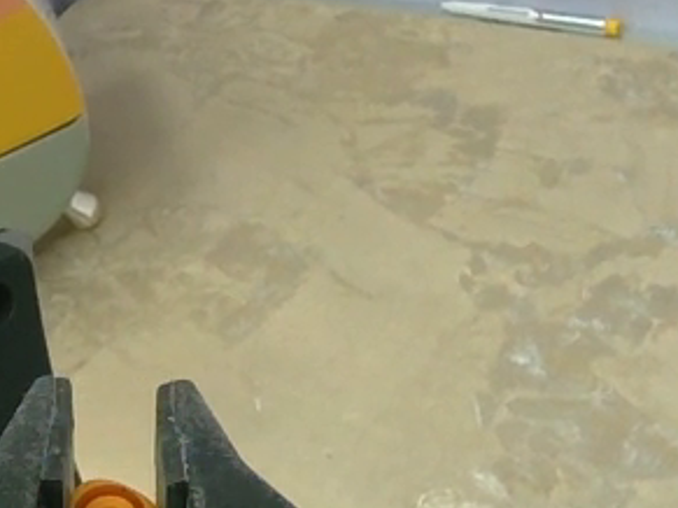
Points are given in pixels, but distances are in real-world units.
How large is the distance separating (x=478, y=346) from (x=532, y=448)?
0.066m

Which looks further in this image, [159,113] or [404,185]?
[159,113]

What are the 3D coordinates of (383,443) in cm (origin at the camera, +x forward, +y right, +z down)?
(51.5, 2.0, 9.5)

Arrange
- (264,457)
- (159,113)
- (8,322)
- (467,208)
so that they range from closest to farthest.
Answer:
(8,322)
(264,457)
(467,208)
(159,113)

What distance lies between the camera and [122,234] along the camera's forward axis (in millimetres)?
668

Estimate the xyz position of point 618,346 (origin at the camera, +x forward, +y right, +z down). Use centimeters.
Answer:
(52.5, 13.2, 4.5)

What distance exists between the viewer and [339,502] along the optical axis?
0.497 metres

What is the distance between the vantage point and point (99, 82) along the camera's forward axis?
2.621ft

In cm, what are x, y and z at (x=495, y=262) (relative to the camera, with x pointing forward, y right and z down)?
(57.8, 8.1, 0.5)

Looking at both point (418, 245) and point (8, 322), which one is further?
point (418, 245)

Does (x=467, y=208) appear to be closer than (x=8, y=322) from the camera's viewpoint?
No

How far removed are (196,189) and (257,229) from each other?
6.6 centimetres

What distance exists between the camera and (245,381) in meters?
0.562

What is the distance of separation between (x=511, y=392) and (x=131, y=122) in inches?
14.64

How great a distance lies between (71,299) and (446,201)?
241mm

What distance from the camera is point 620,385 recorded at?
0.510 meters

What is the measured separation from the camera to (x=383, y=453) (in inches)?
20.15

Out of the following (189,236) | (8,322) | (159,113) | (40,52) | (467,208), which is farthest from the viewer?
(159,113)

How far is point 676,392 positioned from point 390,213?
0.194 meters

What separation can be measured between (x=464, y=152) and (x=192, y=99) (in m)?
0.220

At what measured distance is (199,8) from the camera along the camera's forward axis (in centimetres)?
83.5

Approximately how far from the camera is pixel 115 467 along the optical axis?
53.9cm

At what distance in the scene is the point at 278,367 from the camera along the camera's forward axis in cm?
56.2
